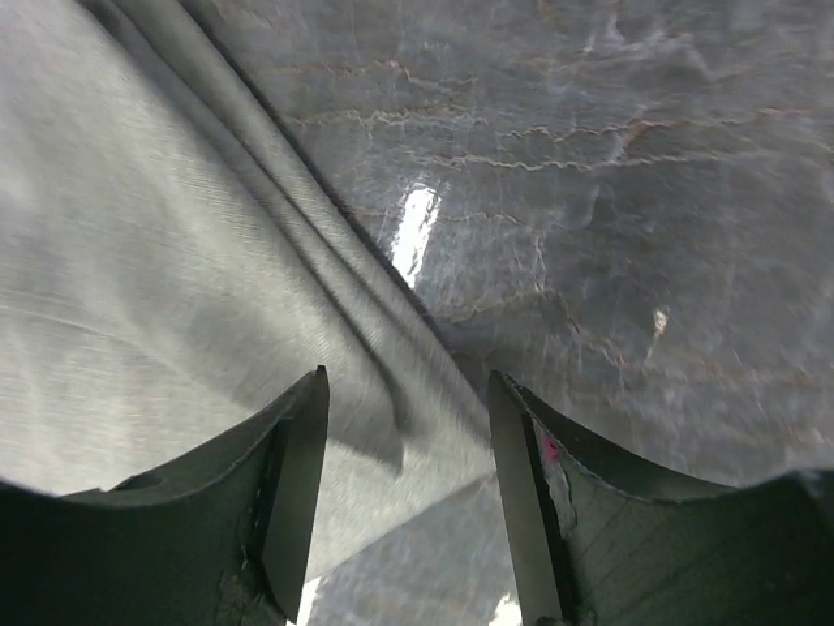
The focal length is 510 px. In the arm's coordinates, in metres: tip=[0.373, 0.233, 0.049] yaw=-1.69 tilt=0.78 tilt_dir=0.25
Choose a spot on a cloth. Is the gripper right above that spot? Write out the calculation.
Cloth: pixel (184, 273)
Going straight down, the gripper lands at: (429, 368)
Error right in the picture ≈ -0.106 m
Error up in the picture ≈ 0.029 m
Picture right, in the arm's axes = (cos(yaw), sin(yaw)) = (cos(-1.69), sin(-1.69)) = (-0.119, -0.993)
Picture up, in the arm's axes = (-sin(yaw), cos(yaw)) = (0.993, -0.119)
Move = error right · picture right + error up · picture up = -0.106 · (-0.119, -0.993) + 0.029 · (0.993, -0.119) = (0.041, 0.102) m
Target = tip + move = (0.373, 0.233) + (0.041, 0.102) = (0.414, 0.335) m
Length of the move = √(0.041² + 0.102²) = 0.110 m
Lined up (within 0.02 m)? 0.110 ≥ 0.02, so no
